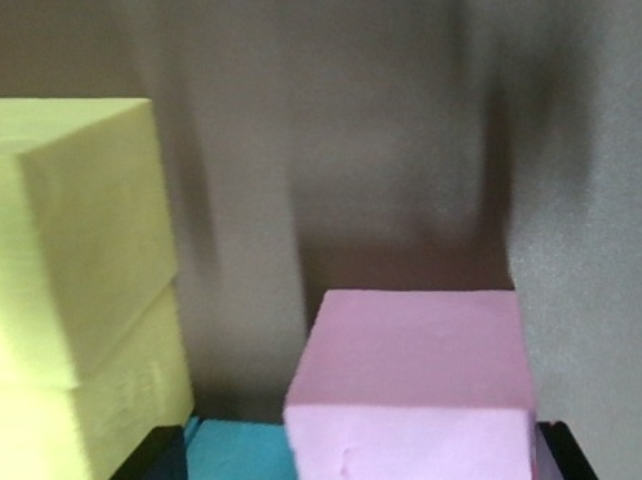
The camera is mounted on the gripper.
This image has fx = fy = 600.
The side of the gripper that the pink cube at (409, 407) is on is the right.
